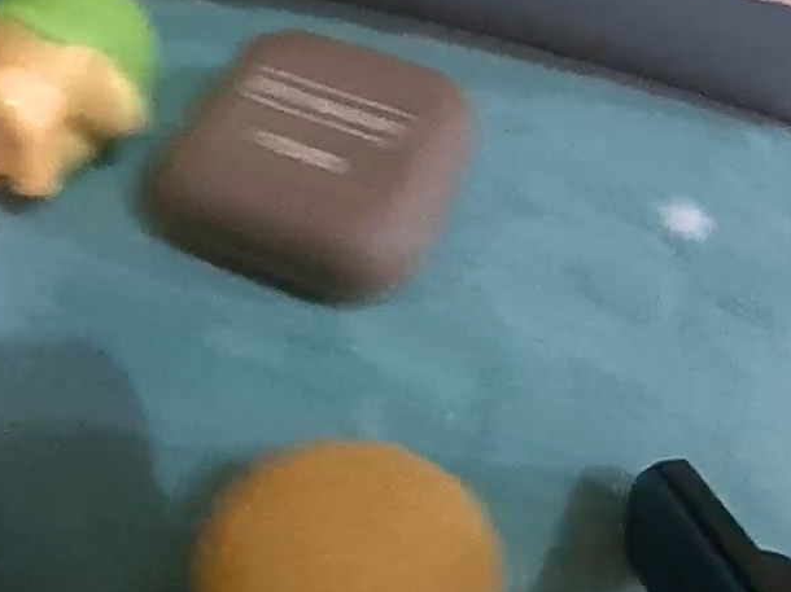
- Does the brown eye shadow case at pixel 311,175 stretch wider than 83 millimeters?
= Nope.
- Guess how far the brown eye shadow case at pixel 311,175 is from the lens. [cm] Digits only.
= 12.9
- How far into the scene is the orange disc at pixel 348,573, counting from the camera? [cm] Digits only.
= 9.3
